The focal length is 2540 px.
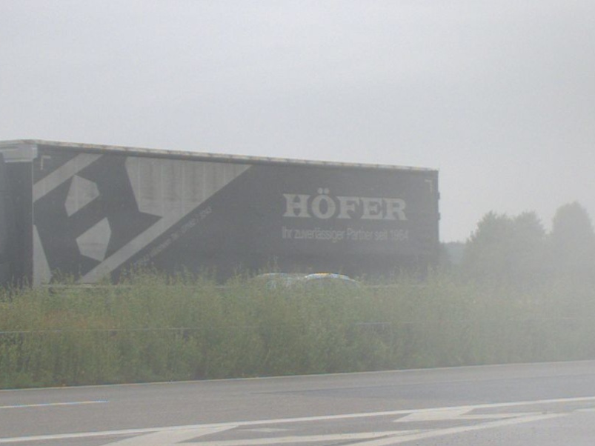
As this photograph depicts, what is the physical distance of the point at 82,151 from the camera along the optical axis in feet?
154

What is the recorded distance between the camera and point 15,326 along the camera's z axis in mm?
34538

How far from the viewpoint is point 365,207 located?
53.9 meters

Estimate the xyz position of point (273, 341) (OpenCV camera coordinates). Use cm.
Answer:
(-36, 176, 3780)

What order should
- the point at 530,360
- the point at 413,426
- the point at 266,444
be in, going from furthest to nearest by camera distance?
the point at 530,360, the point at 413,426, the point at 266,444

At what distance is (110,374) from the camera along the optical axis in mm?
34697

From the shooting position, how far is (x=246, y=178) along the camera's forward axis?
5031 centimetres

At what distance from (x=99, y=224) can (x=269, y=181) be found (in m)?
5.46

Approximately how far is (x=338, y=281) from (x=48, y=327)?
8711 millimetres

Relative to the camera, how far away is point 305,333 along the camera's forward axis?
1509 inches

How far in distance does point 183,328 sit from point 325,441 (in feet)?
49.4

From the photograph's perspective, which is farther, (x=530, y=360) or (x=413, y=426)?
(x=530, y=360)

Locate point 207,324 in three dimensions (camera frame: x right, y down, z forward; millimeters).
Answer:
(-1319, 1482, 37103)

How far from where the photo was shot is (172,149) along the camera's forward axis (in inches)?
1919

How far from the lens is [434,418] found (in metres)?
25.1

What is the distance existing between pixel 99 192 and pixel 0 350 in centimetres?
1382

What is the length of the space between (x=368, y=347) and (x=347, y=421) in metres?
14.8

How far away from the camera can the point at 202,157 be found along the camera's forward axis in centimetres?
4965

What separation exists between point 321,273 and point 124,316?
6.74 meters

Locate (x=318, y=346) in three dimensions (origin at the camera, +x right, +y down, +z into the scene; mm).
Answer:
(324, 1874, 38795)

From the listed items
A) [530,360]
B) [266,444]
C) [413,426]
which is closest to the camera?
[266,444]

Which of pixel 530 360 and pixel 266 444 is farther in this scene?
pixel 530 360
